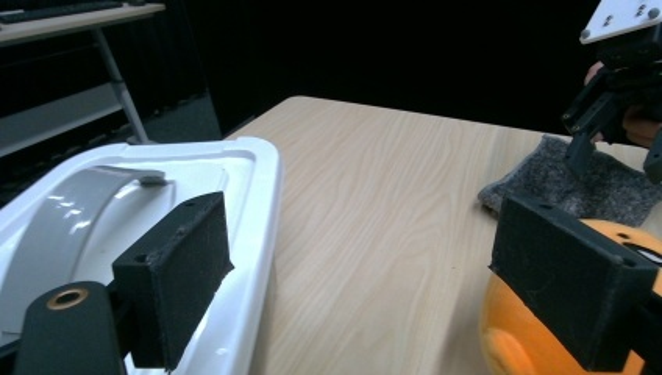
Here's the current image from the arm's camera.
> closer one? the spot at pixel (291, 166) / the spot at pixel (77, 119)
The spot at pixel (291, 166).
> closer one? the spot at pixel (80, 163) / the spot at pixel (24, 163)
The spot at pixel (80, 163).
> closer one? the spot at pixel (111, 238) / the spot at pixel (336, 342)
The spot at pixel (111, 238).
